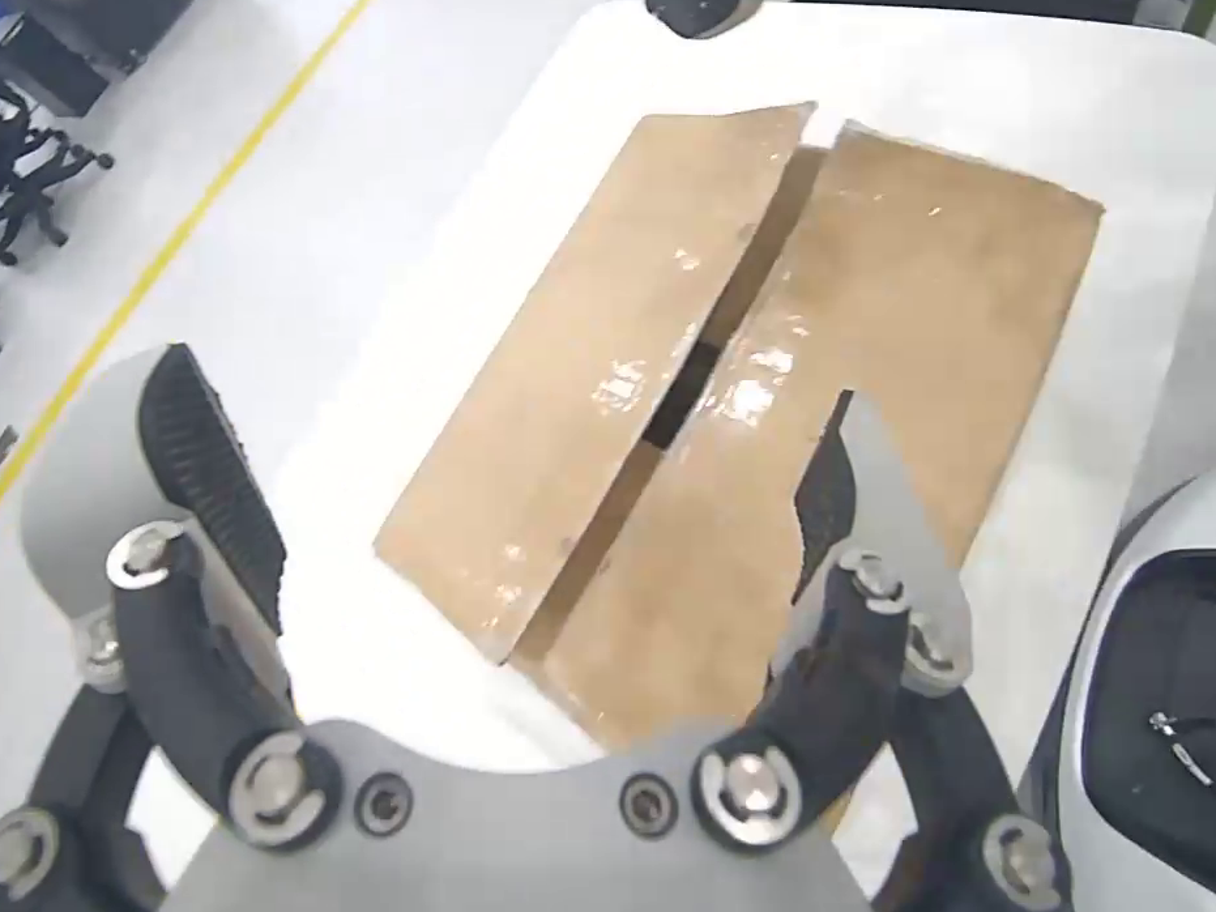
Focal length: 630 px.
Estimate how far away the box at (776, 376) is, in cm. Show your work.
Real size: about 31.2 cm
Edge pixels: (567, 709), (921, 147)
Size in pixels = sqrt((921 - 567)^2 + (709 - 147)^2) = 664 px
Depth = focal length * real size / size in pixels = 630 * 31.2 / 664 = 29.6 cm
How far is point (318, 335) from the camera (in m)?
1.620
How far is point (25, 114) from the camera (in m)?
2.606
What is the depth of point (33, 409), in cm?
206.6
